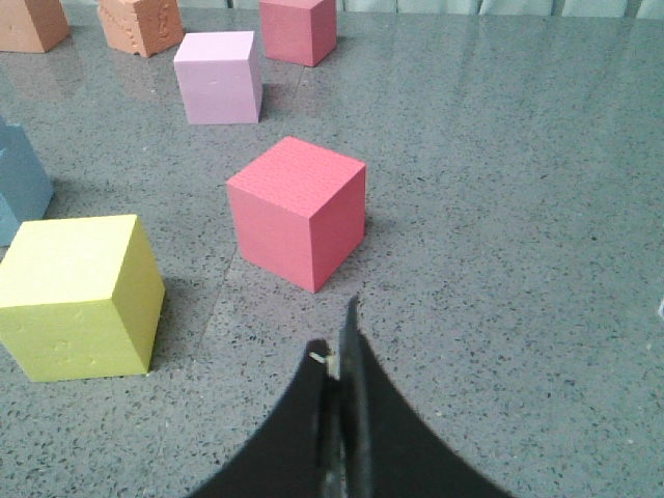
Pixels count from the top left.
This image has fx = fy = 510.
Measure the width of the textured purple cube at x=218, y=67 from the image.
around 2.9 inches
